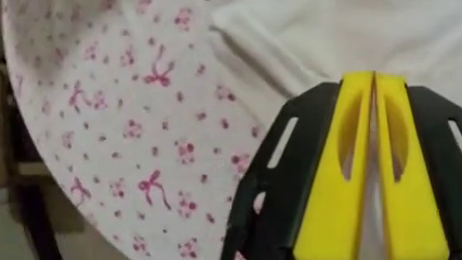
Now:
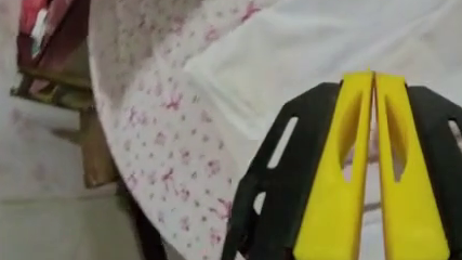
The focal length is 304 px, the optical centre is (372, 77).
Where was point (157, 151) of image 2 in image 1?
[128, 145]
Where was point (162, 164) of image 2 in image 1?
[139, 164]
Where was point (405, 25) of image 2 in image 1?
out of view
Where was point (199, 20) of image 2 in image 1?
out of view
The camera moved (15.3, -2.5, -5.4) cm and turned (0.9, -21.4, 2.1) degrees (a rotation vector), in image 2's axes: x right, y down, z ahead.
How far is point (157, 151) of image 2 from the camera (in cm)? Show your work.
Match in image 1: (128, 145)
Lens distortion: too large to triangulate
Depth by eye ≈ 31.6 cm
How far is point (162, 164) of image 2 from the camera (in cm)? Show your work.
Match in image 1: (139, 164)
Lens distortion: too large to triangulate
Depth by eye ≈ 31.1 cm
